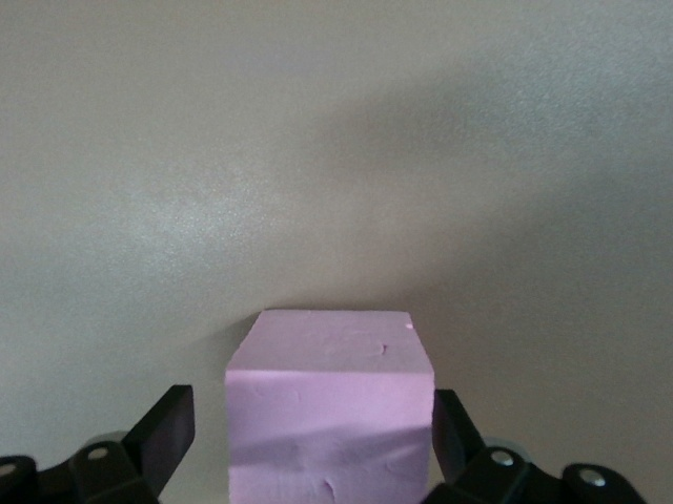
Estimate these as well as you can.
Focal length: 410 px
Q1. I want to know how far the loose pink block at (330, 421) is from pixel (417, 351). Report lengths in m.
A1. 0.037

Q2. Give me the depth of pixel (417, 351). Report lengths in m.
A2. 0.139

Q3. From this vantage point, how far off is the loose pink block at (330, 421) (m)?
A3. 0.125

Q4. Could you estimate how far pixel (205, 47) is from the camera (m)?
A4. 0.161

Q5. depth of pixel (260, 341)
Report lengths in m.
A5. 0.146

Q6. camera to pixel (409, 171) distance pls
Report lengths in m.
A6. 0.167

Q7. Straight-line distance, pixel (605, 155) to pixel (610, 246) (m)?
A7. 0.037

